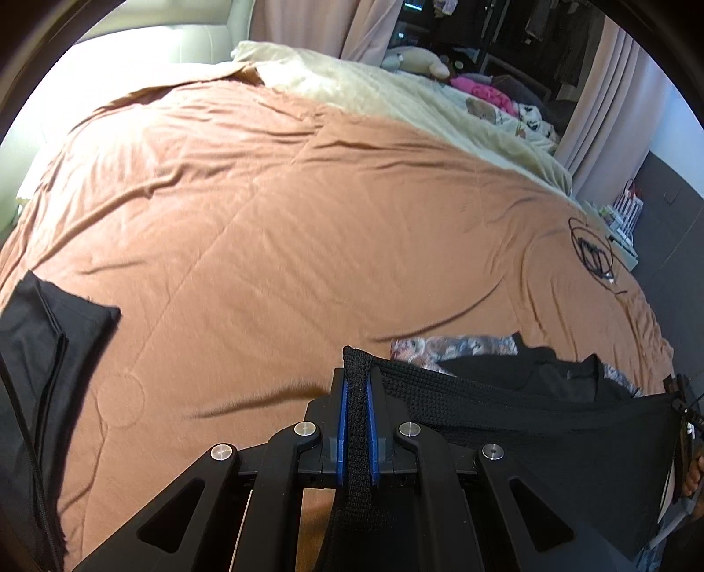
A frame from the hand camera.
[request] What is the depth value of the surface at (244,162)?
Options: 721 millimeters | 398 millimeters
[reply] 398 millimeters
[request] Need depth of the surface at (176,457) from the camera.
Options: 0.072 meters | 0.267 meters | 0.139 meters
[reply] 0.139 meters
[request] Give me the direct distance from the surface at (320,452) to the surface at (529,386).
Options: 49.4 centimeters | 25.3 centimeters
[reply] 25.3 centimeters
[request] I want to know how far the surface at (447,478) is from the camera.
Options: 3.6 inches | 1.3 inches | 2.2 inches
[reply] 2.2 inches
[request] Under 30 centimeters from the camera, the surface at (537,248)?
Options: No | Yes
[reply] No
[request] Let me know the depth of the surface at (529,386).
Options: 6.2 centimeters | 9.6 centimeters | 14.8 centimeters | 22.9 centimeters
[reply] 22.9 centimeters
